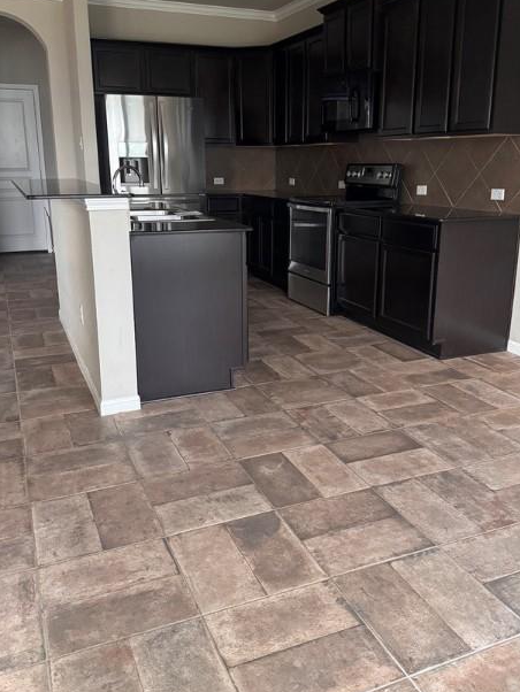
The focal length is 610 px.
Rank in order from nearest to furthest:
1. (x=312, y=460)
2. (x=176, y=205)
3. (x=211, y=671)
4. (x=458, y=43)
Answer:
(x=211, y=671) → (x=312, y=460) → (x=458, y=43) → (x=176, y=205)

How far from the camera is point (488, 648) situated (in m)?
1.65

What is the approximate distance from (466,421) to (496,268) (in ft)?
4.28

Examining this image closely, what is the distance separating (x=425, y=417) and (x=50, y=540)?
182 centimetres

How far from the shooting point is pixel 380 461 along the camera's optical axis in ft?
8.65

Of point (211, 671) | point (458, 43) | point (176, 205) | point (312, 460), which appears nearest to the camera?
point (211, 671)

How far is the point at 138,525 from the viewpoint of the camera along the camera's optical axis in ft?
7.22

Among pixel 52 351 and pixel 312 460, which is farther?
pixel 52 351

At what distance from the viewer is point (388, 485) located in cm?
245

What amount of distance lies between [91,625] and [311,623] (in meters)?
0.61

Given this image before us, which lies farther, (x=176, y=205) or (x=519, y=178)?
(x=176, y=205)

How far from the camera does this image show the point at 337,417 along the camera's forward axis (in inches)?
121

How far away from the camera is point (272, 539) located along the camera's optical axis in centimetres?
212

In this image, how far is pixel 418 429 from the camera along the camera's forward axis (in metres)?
2.94

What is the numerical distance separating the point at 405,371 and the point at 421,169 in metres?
1.74

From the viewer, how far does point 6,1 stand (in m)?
5.68

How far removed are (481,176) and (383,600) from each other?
121 inches

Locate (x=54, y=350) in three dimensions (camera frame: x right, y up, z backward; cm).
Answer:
(-137, -2, -414)

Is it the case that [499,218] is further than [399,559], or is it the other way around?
[499,218]

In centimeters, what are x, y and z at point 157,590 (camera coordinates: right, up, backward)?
(-31, -73, -188)

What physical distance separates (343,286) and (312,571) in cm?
312

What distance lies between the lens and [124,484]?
2.47m

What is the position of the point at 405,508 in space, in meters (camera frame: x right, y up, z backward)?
(0.54, -0.60, -2.29)
